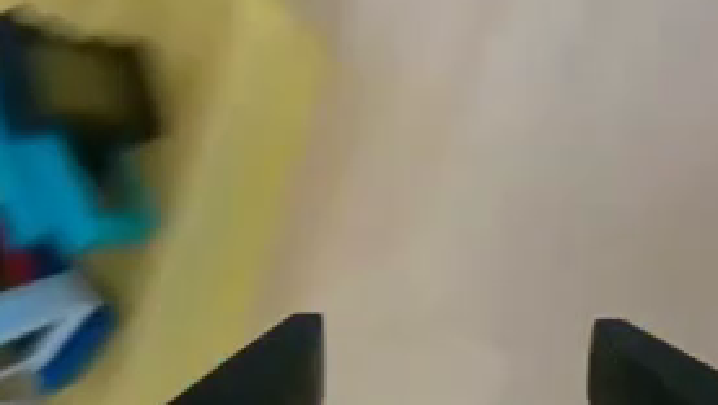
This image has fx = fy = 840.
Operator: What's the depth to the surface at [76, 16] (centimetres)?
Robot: 30.8 centimetres
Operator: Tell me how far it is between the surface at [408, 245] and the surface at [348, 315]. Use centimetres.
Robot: 3.1 centimetres
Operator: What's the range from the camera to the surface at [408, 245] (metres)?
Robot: 0.264 metres
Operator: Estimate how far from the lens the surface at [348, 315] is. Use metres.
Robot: 0.272 metres
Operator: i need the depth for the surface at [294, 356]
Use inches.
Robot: 3.6 inches
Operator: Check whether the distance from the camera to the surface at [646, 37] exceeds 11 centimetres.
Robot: Yes
